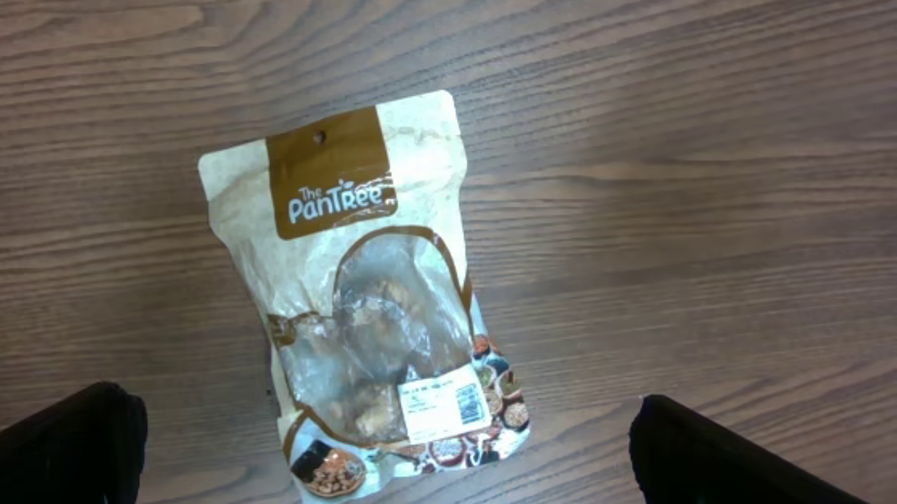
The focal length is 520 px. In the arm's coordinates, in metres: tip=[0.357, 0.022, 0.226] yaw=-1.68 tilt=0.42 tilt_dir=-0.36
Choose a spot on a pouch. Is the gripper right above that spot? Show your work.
Pouch: at (369, 310)
Going straight down, the gripper lands at: (344, 271)
Offset right in the picture ≈ 0.015 m
Offset up in the picture ≈ -0.023 m
Picture right, in the arm's axes = (cos(yaw), sin(yaw)) = (cos(-1.68), sin(-1.68)) = (-0.109, -0.994)
Picture up, in the arm's axes = (-sin(yaw), cos(yaw)) = (0.994, -0.109)
Move = offset right × picture right + offset up × picture up = 0.015 × (-0.109, -0.994) + (-0.023) × (0.994, -0.109) = (-0.024, -0.012) m
Target = tip + move = (0.357, 0.022) + (-0.024, -0.012) = (0.333, 0.010) m
Distance to move = √((-0.024)² + (-0.012)²) = 0.027 m
Lined up (within 0.02 m)? 0.027 ≥ 0.02, so no
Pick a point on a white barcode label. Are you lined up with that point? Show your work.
White barcode label: at (446, 408)
Going straight down, the gripper lands at: (344, 271)
Offset right in the picture ≈ 0.059 m
Offset up in the picture ≈ -0.079 m
Picture right, in the arm's axes = (cos(yaw), sin(yaw)) = (cos(-1.68), sin(-1.68)) = (-0.109, -0.994)
Picture up, in the arm's axes = (-sin(yaw), cos(yaw)) = (0.994, -0.109)
Move = offset right × picture right + offset up × picture up = 0.059 × (-0.109, -0.994) + (-0.079) × (0.994, -0.109) = (-0.085, -0.050) m
Target = tip + move = (0.357, 0.022) + (-0.085, -0.050) = (0.272, -0.028) m
Distance to move = √((-0.085)² + (-0.050)²) = 0.099 m
Lined up (within 0.02 m)? 0.099 ≥ 0.02, so no
